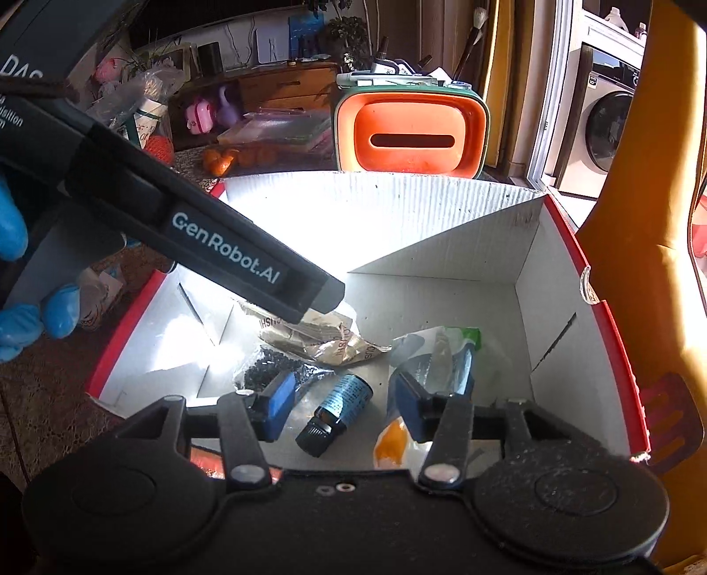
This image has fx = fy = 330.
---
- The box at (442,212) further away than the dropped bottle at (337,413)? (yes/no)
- Yes.
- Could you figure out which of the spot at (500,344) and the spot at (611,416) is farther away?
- The spot at (500,344).
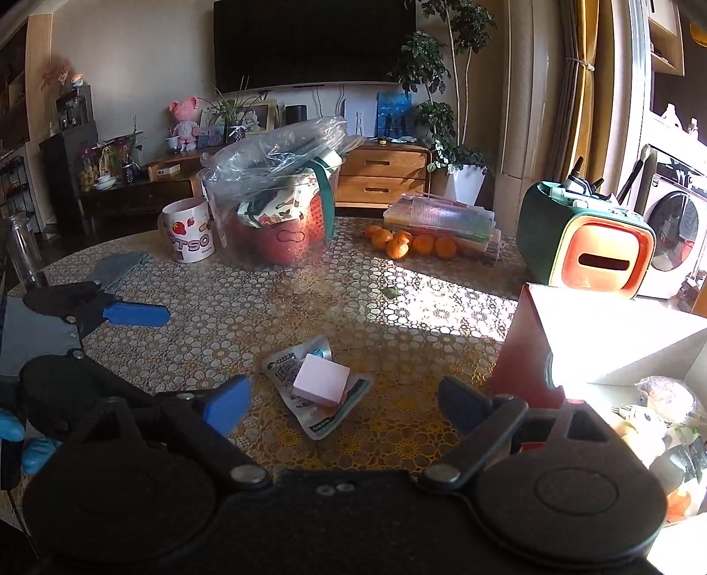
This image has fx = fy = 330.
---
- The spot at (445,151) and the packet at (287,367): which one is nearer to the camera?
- The packet at (287,367).
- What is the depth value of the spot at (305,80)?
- Approx. 156.6 centimeters.
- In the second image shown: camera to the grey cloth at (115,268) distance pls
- Approx. 49.6 centimeters.
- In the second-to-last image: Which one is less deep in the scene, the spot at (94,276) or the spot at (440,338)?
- The spot at (440,338).
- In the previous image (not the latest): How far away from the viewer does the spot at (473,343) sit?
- Approx. 20.2 centimeters.
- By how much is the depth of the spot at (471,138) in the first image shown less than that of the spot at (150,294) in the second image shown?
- 9.5 centimeters.
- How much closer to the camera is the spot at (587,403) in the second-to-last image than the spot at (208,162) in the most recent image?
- 29.7 centimeters.
